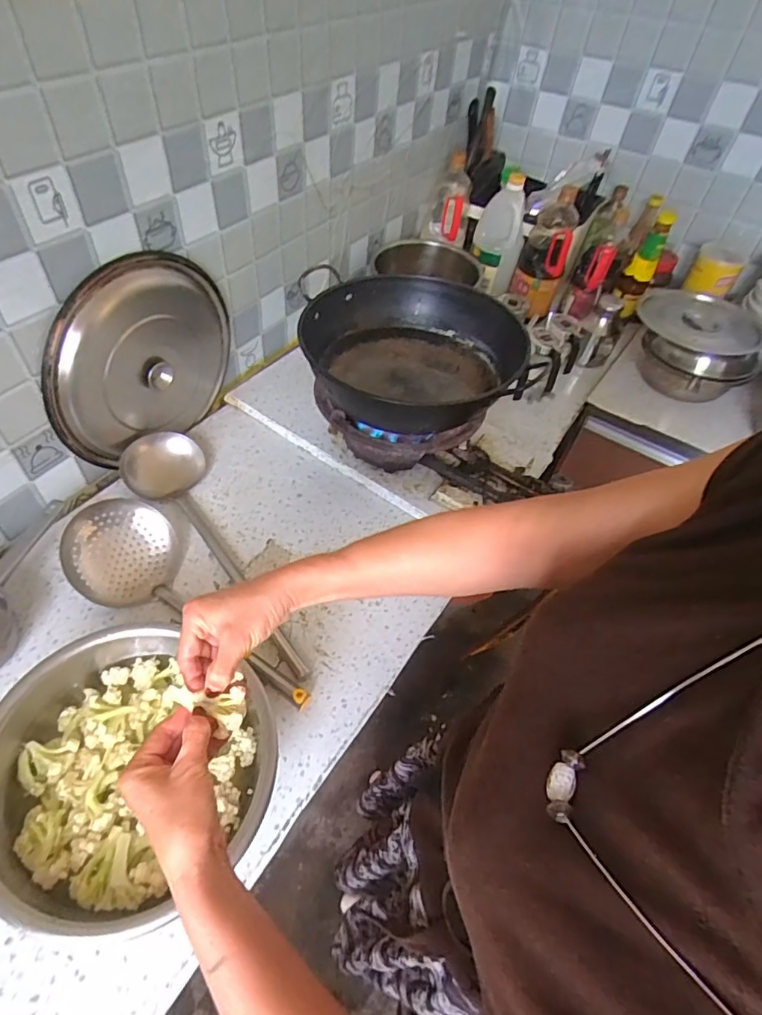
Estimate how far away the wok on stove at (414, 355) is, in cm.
86.0
